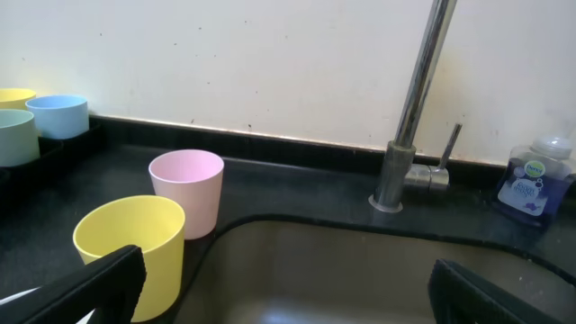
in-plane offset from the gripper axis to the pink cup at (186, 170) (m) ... left: 0.129 / down: 0.103
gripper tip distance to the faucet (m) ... 0.359
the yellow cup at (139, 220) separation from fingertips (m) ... 0.222
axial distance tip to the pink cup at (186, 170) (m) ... 0.246
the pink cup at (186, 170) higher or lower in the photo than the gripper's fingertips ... higher
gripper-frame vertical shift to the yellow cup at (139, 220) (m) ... down: 0.097
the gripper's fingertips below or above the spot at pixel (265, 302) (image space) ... above
